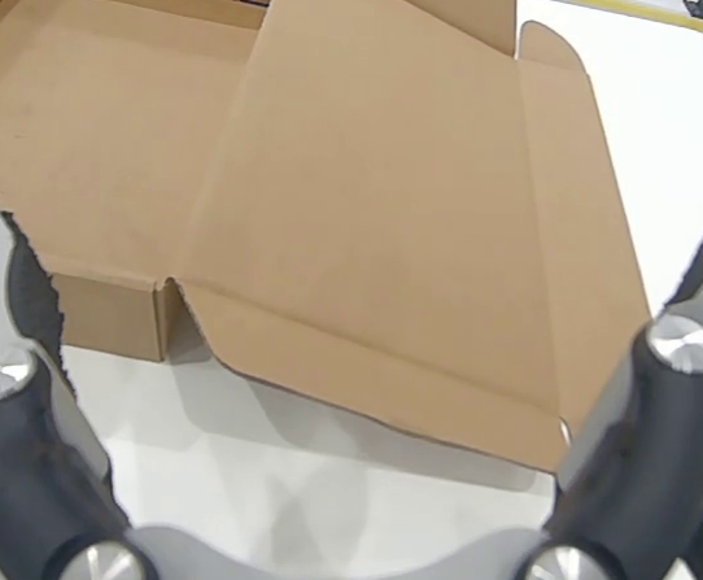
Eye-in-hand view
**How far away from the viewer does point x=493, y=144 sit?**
0.407 meters

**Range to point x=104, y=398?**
0.292 meters

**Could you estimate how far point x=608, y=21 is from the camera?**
0.555 meters

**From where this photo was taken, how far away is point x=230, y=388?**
0.306 meters

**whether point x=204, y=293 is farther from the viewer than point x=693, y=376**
yes

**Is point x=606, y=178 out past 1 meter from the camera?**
no

